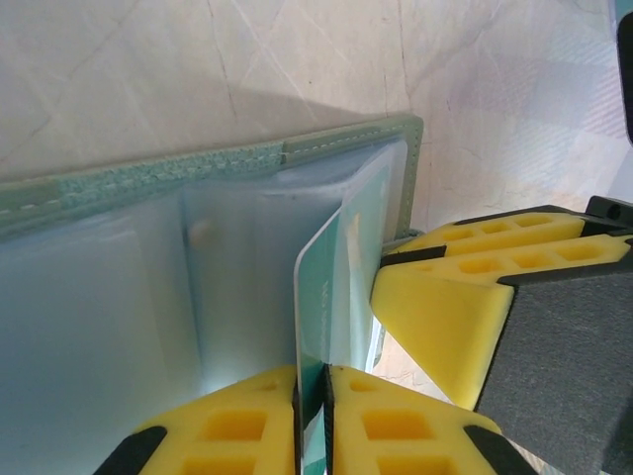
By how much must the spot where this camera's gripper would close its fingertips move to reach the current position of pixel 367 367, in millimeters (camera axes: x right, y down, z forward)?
(19, 11, 45)

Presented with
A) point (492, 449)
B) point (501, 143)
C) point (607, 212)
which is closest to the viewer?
point (492, 449)

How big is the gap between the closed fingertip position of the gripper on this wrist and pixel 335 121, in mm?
65

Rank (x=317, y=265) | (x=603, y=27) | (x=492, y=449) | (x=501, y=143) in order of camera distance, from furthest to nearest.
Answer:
(x=603, y=27), (x=501, y=143), (x=317, y=265), (x=492, y=449)

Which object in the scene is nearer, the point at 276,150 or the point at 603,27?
the point at 276,150

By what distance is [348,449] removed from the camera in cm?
5.6

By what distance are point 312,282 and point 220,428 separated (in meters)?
0.031

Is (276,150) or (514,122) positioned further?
(514,122)

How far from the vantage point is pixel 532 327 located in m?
0.086

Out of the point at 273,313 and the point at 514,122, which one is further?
the point at 514,122

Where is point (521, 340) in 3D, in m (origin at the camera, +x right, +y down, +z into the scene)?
(0.048, 0.023, 0.087)

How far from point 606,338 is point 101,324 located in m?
0.101

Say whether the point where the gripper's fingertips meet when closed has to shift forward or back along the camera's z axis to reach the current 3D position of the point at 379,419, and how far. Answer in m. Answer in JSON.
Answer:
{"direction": "back", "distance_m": 0.024}

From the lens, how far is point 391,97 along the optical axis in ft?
0.358

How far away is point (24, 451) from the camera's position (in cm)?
6.3

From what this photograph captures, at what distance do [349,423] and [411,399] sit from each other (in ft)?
0.048

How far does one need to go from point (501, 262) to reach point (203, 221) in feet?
0.244

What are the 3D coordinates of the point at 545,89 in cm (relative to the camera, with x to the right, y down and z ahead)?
(11.6, -7.4, 19.1)

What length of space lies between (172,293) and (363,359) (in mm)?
75

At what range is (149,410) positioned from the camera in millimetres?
78

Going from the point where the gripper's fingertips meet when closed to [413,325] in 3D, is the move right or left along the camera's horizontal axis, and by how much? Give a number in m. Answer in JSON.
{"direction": "right", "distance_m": 0.027}

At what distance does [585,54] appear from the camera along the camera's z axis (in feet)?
0.693

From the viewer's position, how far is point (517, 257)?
0.331ft

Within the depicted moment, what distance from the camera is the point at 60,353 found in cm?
6.0

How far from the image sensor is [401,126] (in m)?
0.117

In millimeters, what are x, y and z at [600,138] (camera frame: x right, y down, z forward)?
(244, -85, 323)

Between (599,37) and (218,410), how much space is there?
272mm
